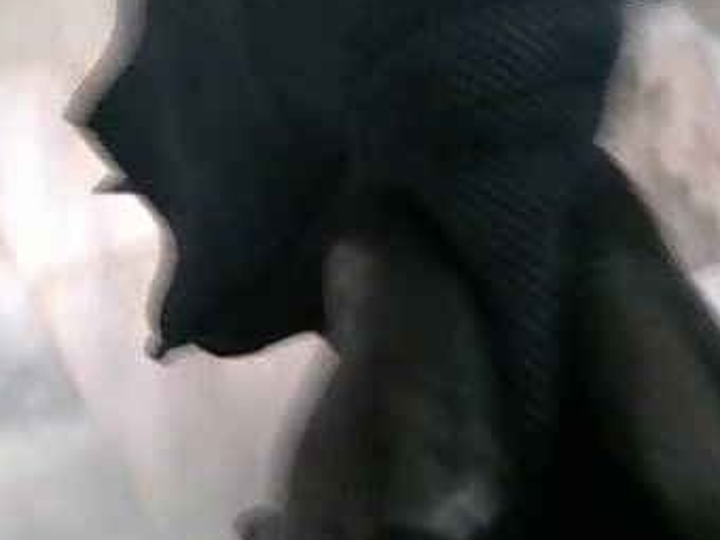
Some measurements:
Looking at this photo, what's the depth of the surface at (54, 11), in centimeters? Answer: 102.7 centimeters
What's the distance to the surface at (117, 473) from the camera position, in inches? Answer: 31.4 inches
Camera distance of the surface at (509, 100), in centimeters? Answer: 6.3 centimeters
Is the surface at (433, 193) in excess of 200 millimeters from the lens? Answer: No
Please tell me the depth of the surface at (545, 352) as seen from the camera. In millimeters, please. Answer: 60 millimeters
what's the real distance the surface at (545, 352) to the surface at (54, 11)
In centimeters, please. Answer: 108.3 centimeters
